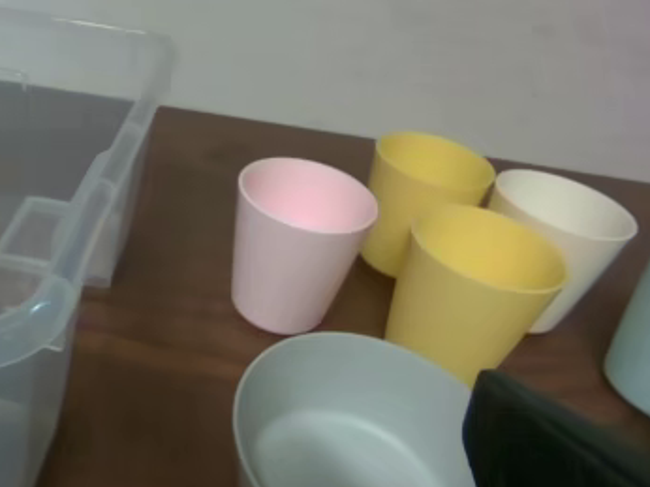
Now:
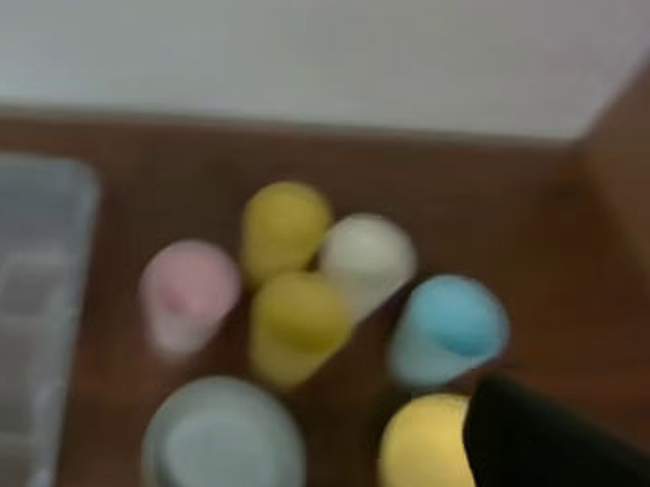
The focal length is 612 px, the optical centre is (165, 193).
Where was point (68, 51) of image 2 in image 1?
[143, 0]
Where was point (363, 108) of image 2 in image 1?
[492, 118]
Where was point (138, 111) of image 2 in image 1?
[214, 98]
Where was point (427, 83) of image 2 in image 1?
[576, 86]
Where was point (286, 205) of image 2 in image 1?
[432, 146]
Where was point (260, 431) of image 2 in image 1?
[427, 443]
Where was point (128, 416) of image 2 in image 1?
[193, 401]
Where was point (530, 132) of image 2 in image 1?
out of view
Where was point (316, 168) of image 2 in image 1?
hidden
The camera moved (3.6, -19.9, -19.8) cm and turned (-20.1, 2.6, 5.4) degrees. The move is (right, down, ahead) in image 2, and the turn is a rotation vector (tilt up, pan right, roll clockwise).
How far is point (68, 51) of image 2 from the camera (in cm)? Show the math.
Same point in image 1: (143, 0)
Lens distortion: small
Without the rotation = (143, 0) rotated by (20.1, -2.6, -5.4) degrees = (74, -274)
Disparity in y = -274 - 51 = -325 px
Pixels from centre = -274 - 193 = -467 px
Depth = (focal length · move down - pixels from centre · move ahead) / disparity = (612 · (-19.9) - (-467) · (-19.8)) / (-325) = (-12178.8 - 9246.6) / (-325) = -21425.4 / (-325) = 65.9 cm
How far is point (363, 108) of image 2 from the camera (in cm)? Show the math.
Same point in image 1: (492, 118)
Lens distortion: small
Without the rotation = (492, 118) rotated by (20.1, -2.6, -5.4) degrees = (474, -149)
Disparity in y = -149 - 108 = -257 px
Pixels from centre = -149 - 193 = -342 px
Depth = (focal length · move down - pixels from centre · move ahead) / disparity = (612 · (-19.9) - (-342) · (-19.8)) / (-257) = (-12178.8 - 6771.6) / (-257) = -18950.4 / (-257) = 73.7 cm
